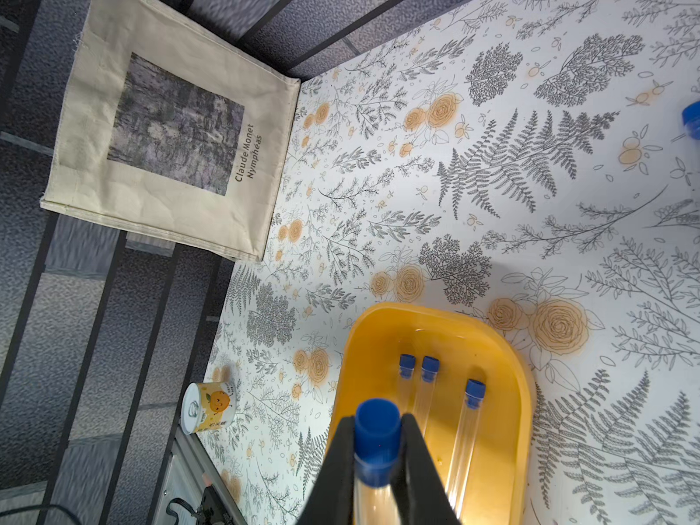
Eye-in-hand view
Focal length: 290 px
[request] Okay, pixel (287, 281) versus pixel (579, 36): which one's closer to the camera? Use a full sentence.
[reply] In the depth comparison of pixel (287, 281) and pixel (579, 36), the closer one is pixel (579, 36).
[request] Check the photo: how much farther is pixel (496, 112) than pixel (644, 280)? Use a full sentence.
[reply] Pixel (496, 112) sits deeper in the scene than pixel (644, 280), by 106 mm.
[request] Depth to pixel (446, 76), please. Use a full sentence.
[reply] The distance from the camera to pixel (446, 76) is 349 mm.
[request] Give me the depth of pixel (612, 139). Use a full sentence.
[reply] Looking through the camera, pixel (612, 139) is about 215 mm away.
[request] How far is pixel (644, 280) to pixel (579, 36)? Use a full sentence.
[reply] The estimated distance from pixel (579, 36) to pixel (644, 280) is 210 mm.
